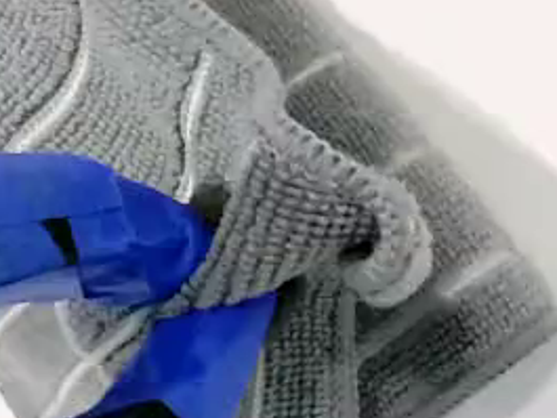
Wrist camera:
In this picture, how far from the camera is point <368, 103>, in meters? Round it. Its depth is about 0.17 meters.
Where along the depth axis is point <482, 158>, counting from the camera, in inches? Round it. Its depth is about 7 inches.
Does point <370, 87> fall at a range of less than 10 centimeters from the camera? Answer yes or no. no
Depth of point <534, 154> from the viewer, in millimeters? Around 164 millimeters.
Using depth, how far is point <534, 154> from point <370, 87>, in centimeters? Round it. I'd say 3 centimeters.
